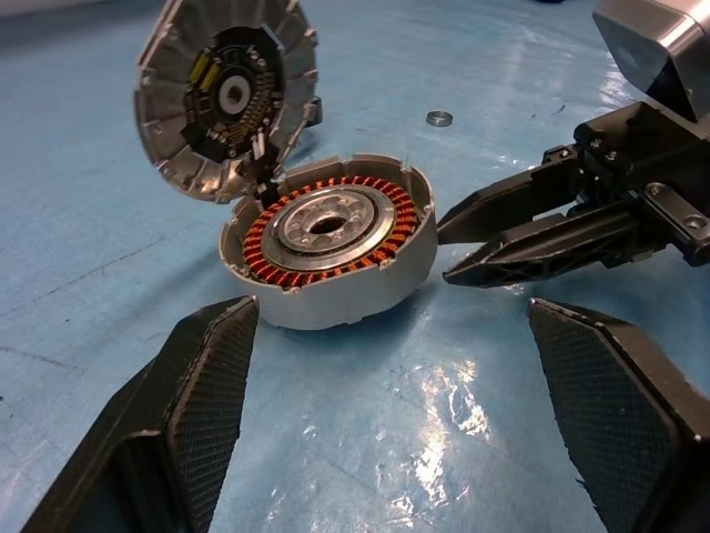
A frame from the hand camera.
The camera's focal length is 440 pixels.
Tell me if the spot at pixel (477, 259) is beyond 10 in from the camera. No.
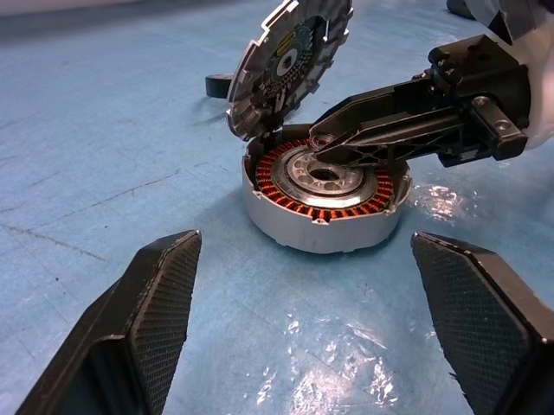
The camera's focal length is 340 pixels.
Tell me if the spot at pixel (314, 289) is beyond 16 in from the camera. No.
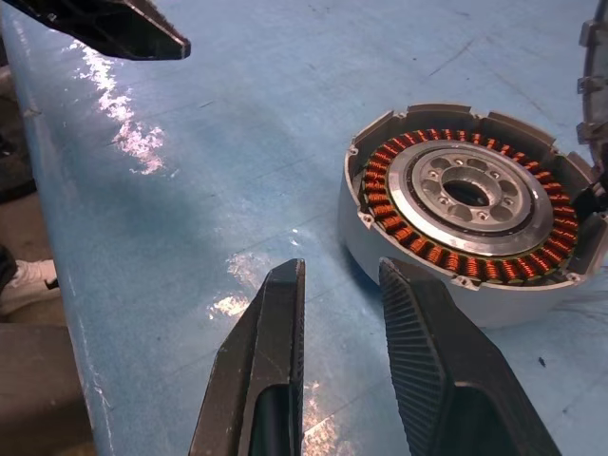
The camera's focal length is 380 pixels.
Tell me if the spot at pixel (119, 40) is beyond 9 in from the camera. No.
